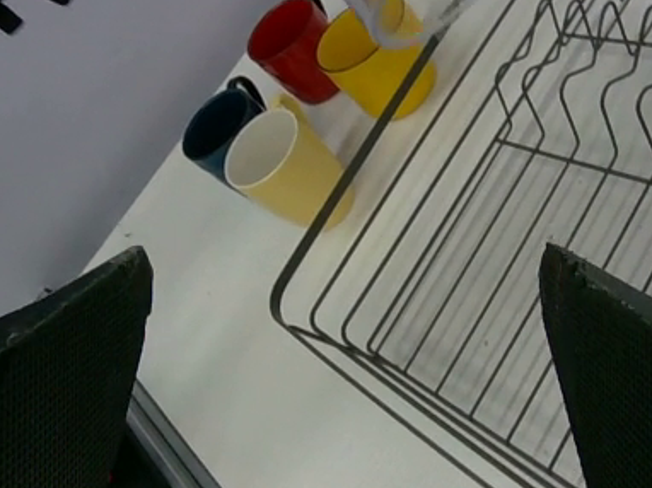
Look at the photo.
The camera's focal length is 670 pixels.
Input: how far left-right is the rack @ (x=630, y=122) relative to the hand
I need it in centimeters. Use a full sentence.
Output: The left-right offset of the rack @ (x=630, y=122) with respect to the end effector is 20.8 cm to the right.
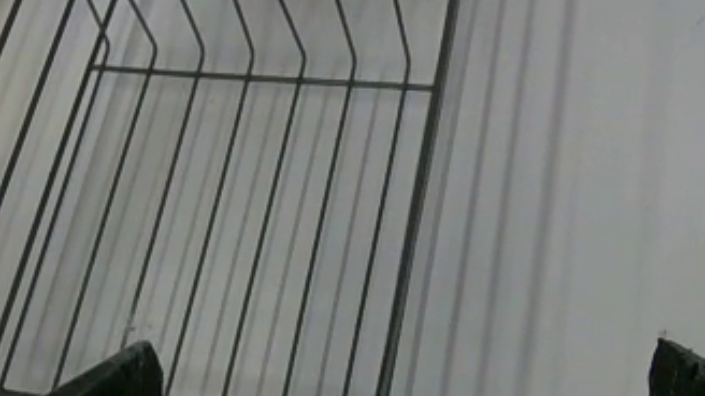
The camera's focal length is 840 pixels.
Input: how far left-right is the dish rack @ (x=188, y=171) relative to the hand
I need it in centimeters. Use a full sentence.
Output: The left-right offset of the dish rack @ (x=188, y=171) with respect to the end effector is 12.2 cm to the left.
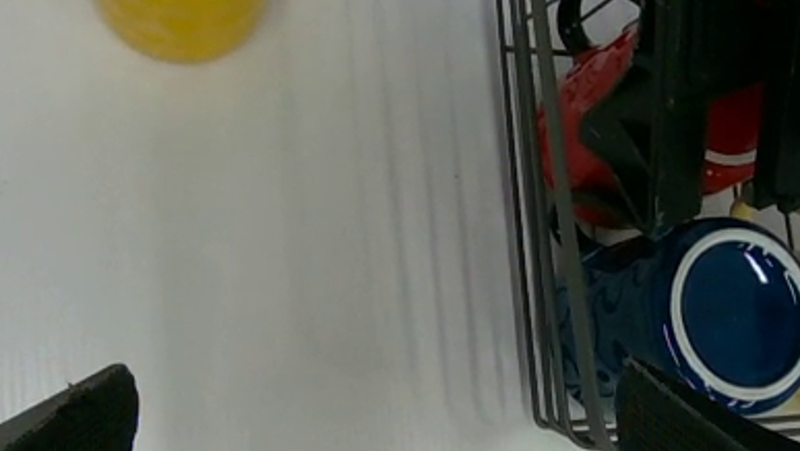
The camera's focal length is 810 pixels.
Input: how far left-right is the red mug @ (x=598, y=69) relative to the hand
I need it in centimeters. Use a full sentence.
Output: The left-right offset of the red mug @ (x=598, y=69) with respect to the end effector is 9.6 cm to the right.
